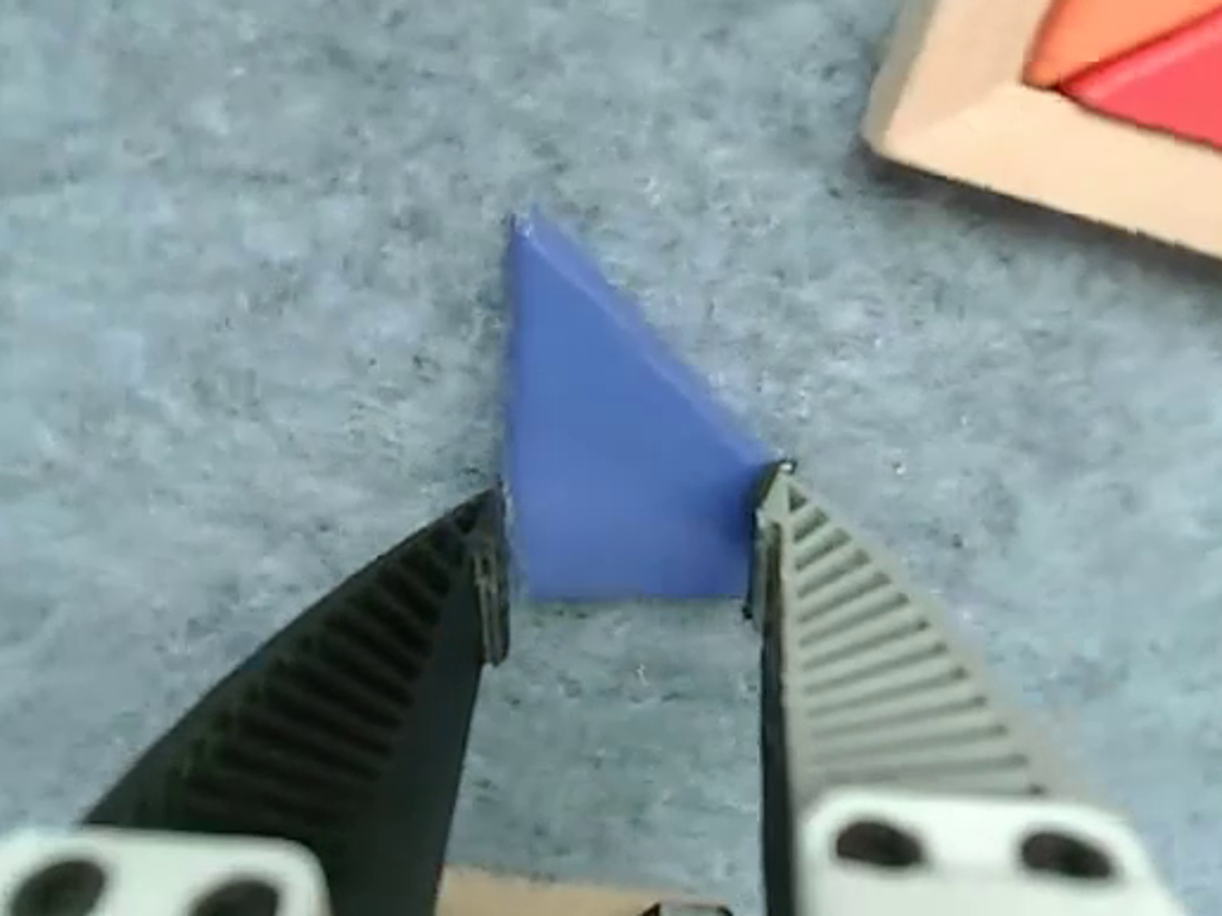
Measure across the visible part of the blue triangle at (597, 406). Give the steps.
Real span ~ 2.5 cm
Edges: (504, 406), (727, 408)
Span in the image = sqrt((727 - 504)**2 + (408 - 406)**2) = 223 px
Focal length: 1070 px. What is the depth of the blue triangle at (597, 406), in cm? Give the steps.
Distance = focal length * real span / span in the image = 1070 * 2.5 / 223 = 12.0 cm
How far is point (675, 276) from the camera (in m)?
0.118
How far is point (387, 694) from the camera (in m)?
0.096
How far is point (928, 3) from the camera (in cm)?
9.9
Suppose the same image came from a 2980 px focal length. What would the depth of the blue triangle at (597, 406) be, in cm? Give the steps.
Distance = focal length * real span / span in the image = 2980 * 2.5 / 223 = 33.4 cm
